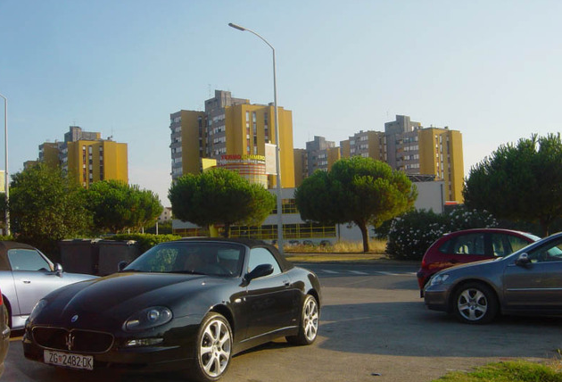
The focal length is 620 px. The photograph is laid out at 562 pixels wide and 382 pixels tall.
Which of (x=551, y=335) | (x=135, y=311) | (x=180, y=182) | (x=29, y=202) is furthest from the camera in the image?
(x=180, y=182)

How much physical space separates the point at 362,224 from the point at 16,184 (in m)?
28.5

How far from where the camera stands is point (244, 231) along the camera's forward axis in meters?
78.2

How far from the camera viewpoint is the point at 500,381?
224 inches

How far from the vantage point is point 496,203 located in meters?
33.4

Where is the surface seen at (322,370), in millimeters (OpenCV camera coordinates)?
(431, 1866, 6411)

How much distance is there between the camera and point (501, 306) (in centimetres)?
938

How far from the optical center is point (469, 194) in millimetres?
35484

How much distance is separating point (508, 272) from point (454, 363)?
3.16 m

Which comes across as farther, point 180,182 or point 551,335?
point 180,182

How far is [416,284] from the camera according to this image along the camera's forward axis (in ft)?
57.1

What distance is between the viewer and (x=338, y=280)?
1952cm

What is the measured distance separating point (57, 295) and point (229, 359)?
1.81 m

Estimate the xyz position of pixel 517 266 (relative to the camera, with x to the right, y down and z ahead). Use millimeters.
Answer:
(3572, 1137, 9318)

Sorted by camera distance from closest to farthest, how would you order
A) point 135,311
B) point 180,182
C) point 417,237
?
point 135,311
point 417,237
point 180,182

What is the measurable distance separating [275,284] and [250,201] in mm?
50410

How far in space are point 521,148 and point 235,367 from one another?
31.1 meters

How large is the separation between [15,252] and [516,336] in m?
7.21

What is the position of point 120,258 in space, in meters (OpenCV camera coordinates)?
(-4.27, 1.80, 16.45)

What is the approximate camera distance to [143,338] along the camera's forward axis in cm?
535

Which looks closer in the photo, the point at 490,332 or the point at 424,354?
the point at 424,354

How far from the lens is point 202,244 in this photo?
7.14 m
